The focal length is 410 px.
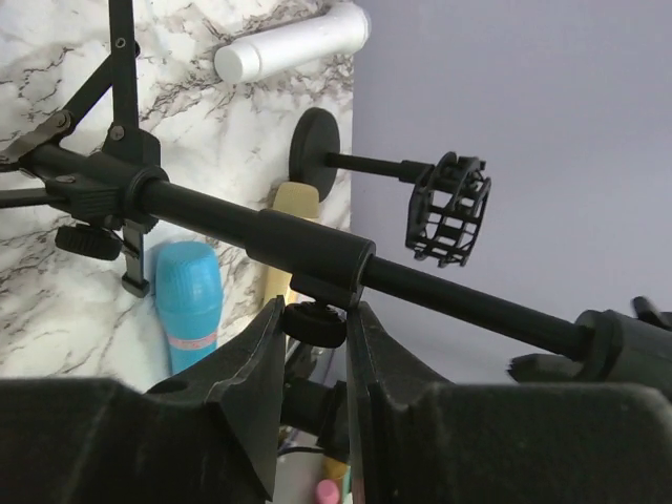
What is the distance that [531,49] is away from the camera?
0.497 m

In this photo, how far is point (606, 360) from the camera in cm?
11.6

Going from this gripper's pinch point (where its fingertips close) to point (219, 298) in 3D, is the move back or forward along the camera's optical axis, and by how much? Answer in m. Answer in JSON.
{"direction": "forward", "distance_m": 0.144}

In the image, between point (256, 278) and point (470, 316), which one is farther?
point (256, 278)

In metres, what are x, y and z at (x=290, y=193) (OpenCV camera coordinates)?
(-0.048, -0.062, 0.405)

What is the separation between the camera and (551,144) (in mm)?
542

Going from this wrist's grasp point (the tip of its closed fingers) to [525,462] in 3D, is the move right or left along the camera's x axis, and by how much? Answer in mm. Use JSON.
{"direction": "right", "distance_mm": 20}

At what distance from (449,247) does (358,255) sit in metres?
0.290

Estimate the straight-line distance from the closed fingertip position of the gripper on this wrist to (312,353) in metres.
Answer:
0.486

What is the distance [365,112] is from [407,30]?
0.399 ft

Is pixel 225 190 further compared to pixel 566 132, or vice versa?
pixel 566 132

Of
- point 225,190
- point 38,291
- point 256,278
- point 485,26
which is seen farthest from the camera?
point 485,26

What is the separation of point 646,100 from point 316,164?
39.7cm

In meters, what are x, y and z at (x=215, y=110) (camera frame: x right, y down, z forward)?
(-0.093, -0.111, 0.311)

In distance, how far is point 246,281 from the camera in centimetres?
40.7

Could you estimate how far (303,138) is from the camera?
432 mm

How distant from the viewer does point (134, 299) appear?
0.905ft

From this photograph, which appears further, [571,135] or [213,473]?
[571,135]

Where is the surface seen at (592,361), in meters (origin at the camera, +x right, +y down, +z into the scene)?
(0.074, 0.031, 0.119)

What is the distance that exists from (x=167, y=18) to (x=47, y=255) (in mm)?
159

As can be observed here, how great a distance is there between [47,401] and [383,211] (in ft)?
2.186

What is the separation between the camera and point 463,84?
1.784ft

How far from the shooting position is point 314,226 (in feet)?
0.449

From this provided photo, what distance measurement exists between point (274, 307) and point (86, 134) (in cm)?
16.6

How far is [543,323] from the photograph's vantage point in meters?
0.125

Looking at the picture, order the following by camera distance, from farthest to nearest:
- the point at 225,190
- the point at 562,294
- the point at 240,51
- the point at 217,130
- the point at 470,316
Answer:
the point at 562,294
the point at 225,190
the point at 217,130
the point at 240,51
the point at 470,316

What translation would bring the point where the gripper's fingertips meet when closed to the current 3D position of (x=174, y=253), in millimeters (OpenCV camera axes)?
(-103, -21, 123)
